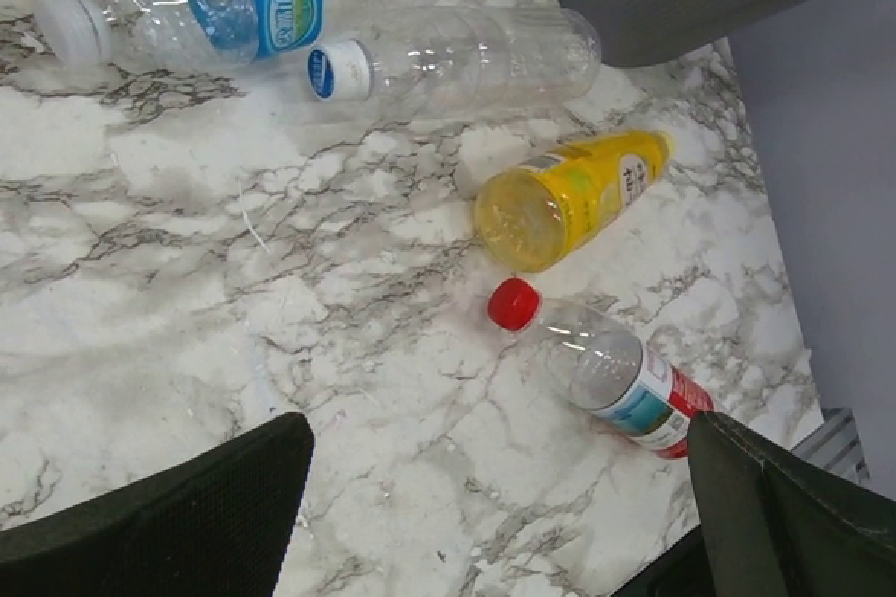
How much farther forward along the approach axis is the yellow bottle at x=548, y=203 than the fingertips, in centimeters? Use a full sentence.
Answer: Along the gripper's pointing direction, the yellow bottle at x=548, y=203 lies ahead of the fingertips by 24.0 centimeters.
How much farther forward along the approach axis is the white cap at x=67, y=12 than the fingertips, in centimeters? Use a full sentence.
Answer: Along the gripper's pointing direction, the white cap at x=67, y=12 lies ahead of the fingertips by 19.1 centimeters.
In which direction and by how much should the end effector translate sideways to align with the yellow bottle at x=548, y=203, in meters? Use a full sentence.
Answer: Compared with the fingertips, the yellow bottle at x=548, y=203 sits off to the side by 0.021 meters right.
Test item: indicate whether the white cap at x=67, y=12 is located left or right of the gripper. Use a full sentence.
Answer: The white cap at x=67, y=12 lies to the gripper's left.
